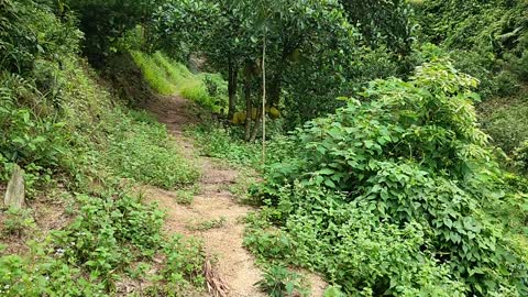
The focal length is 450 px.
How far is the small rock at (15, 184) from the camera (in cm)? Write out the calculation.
Edges: (16, 164), (8, 207)
True size ≈ 34.2 cm
Size in pixels = sqrt((16 - 8)^2 + (207 - 164)^2) = 44 px
Distance from the camera = focal length * true size / size in pixels = 450 * 34.2 / 44 = 349.8 cm
